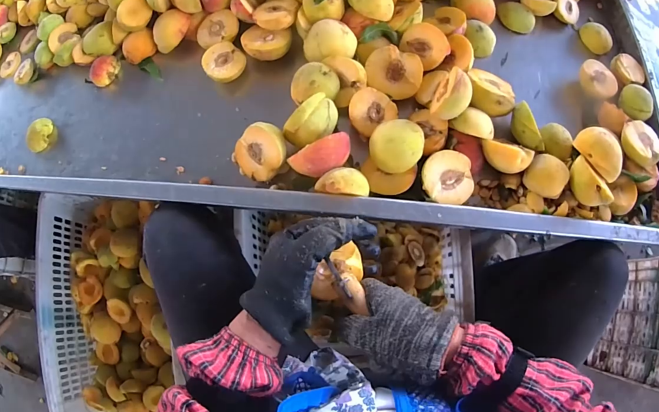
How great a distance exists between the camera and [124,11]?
0.43 m

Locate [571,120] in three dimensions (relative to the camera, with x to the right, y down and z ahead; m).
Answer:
(0.360, -0.133, 0.447)

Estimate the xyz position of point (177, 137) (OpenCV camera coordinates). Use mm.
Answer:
(-207, -94, 459)

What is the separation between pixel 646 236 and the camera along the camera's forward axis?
345 millimetres

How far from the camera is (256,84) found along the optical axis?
1.586ft

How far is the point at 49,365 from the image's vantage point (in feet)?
1.71

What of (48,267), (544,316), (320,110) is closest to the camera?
(320,110)

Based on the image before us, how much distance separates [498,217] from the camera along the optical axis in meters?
0.36

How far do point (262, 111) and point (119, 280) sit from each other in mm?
452

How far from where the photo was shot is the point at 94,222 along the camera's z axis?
0.73m

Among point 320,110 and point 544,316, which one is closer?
point 320,110

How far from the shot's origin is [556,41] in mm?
477

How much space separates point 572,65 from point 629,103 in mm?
114

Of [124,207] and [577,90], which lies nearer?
[577,90]

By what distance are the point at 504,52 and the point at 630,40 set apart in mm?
286

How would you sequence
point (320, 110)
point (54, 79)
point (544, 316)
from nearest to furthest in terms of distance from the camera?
point (320, 110), point (544, 316), point (54, 79)

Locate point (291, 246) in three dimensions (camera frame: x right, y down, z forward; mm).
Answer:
(-33, 35, 311)

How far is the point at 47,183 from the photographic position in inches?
15.87

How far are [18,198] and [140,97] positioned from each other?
662 millimetres

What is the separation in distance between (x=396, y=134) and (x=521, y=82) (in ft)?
0.81

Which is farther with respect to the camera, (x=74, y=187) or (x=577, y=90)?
(x=577, y=90)

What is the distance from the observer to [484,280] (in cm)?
68.4

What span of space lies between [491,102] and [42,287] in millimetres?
841
